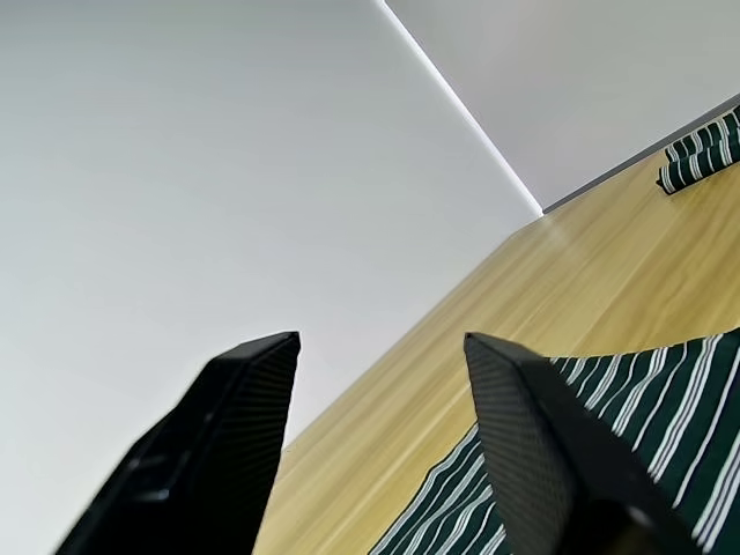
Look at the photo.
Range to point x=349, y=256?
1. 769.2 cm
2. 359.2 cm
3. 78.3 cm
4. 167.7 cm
3
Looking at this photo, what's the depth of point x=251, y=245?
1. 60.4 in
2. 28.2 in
2
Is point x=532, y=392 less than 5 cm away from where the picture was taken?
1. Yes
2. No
2
